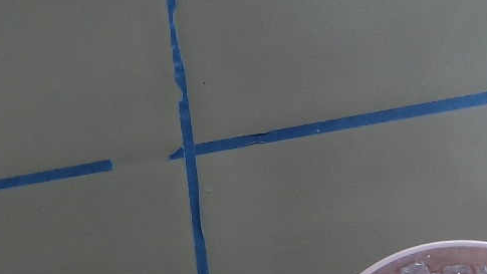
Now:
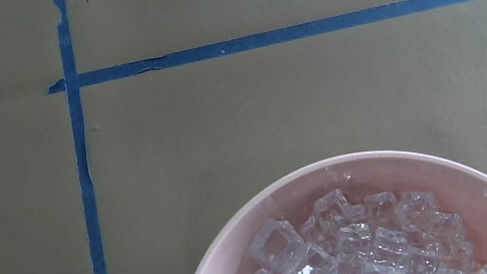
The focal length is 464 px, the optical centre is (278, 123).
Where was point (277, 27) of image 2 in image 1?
[365, 111]
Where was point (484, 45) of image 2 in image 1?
out of view
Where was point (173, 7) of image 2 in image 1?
[276, 91]
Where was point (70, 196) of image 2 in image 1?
[185, 247]
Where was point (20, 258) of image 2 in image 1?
out of view
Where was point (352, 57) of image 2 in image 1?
[431, 140]
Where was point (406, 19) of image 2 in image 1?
[479, 109]
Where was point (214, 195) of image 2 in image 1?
[307, 254]
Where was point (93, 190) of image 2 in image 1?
[205, 243]
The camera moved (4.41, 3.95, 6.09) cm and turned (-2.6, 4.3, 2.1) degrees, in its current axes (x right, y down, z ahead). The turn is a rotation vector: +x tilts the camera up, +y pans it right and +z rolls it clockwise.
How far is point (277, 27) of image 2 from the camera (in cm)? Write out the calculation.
Same point in image 1: (365, 111)
Lens distortion: small
Without the rotation = (365, 111) rotated by (2.6, -4.3, -2.1) degrees = (329, 88)
Parallax in y = 88 - 27 = 61 px
Pixels from centre = 88 - 123 = -35 px
Depth = (focal length · move down - pixels from centre · move ahead) / parallax = (464 · 3.95 - (-35) · 6.09) / 61 = (1832.8 - (-213.15)) / 61 = 2045.95 / 61 = 33.5 cm
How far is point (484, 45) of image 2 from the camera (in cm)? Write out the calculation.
Same point in image 1: out of view, so can't triangulate
Estimated depth ≈ 32.3 cm
